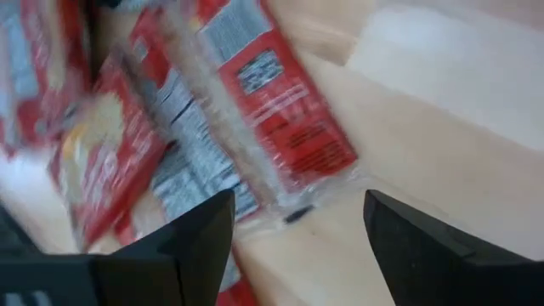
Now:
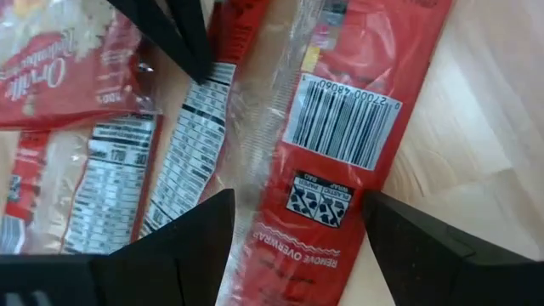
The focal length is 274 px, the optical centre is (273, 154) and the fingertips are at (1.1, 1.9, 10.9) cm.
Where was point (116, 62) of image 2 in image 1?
[135, 126]
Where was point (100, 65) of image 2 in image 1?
[129, 136]
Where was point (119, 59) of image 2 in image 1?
[135, 123]
